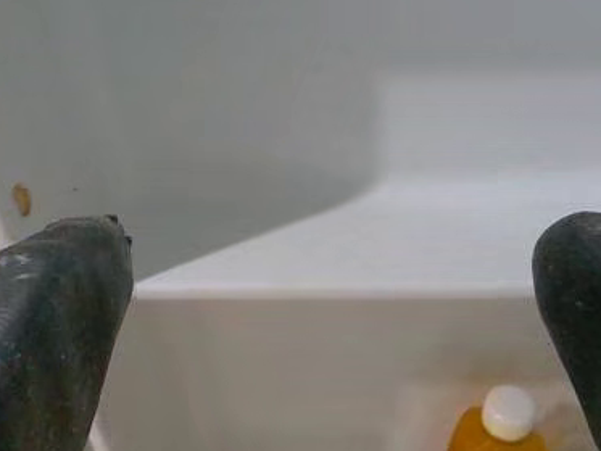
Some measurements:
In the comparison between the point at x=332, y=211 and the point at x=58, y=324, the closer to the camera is the point at x=58, y=324.
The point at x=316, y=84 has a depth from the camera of 29.4 cm.
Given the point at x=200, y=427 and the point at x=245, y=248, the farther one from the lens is the point at x=200, y=427.
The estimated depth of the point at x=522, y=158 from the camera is 30.9 cm.
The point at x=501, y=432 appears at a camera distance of 39.6 cm.
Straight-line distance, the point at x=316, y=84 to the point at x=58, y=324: 23.5 cm.
